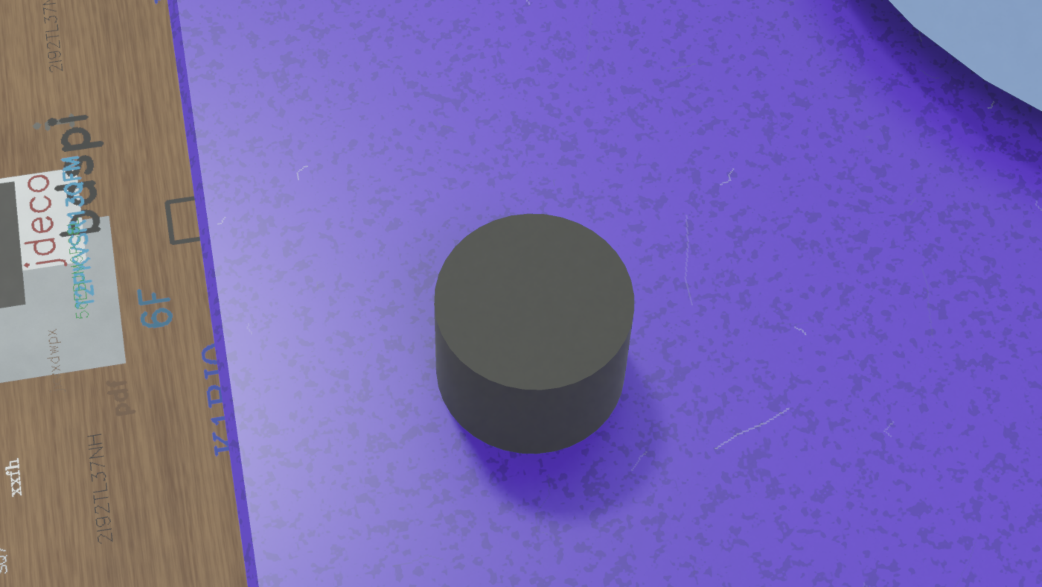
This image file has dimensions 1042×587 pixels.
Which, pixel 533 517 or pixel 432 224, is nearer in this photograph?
pixel 533 517

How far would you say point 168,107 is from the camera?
1.553 m

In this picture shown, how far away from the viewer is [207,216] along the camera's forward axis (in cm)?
41.5

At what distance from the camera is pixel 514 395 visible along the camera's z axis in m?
0.372

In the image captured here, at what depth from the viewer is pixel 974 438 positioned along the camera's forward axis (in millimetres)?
396

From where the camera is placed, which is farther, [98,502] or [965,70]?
[98,502]

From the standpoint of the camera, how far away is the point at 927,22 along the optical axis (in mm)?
423

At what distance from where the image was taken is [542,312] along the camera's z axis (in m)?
0.376

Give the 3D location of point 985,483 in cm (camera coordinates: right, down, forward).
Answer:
(8.4, 3.5, 39.1)

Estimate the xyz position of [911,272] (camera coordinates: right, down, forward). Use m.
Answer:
(0.075, -0.004, 0.412)

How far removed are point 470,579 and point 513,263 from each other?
0.185 feet

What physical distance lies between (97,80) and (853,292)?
1.222 meters

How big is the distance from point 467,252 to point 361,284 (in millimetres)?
34

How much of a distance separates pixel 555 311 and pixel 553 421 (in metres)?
0.020

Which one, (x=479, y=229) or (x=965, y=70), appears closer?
(x=479, y=229)

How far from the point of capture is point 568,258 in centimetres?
38.1

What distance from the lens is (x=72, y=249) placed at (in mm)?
1495
